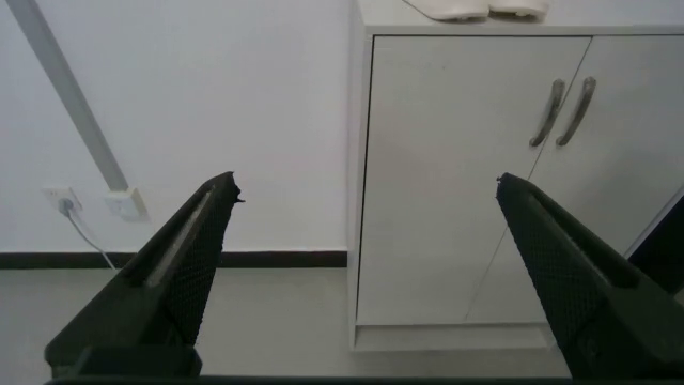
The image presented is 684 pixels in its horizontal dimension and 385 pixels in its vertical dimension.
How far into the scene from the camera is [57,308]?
31.74 inches

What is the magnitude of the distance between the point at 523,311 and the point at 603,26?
20.08 inches

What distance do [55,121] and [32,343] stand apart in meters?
0.486

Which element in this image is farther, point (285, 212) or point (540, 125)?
point (285, 212)

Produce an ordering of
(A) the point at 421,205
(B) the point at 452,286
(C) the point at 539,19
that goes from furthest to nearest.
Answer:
(B) the point at 452,286
(A) the point at 421,205
(C) the point at 539,19

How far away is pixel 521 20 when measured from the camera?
339 mm

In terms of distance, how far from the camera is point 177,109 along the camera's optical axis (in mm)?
631

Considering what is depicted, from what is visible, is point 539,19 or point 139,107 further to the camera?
point 139,107

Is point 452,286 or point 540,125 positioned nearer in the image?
point 540,125

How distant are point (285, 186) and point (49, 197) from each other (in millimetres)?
500

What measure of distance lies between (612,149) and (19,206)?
1084mm

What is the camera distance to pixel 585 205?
19.07 inches

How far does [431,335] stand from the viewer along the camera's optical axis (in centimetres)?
76.2

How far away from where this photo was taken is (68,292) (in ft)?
2.735

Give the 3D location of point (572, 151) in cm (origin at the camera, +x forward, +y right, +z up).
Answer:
(42.6, 28.6, 5.5)

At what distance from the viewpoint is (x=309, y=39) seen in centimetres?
56.3

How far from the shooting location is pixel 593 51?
0.352 m

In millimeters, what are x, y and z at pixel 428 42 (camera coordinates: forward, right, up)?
(335, 86, 148)

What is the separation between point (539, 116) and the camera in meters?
0.393

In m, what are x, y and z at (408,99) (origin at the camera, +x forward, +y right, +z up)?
(0.372, 0.074, 0.102)

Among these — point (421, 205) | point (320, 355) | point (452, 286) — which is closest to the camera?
point (421, 205)

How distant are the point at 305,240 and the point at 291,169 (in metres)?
0.205

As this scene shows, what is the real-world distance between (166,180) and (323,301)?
1.432 ft
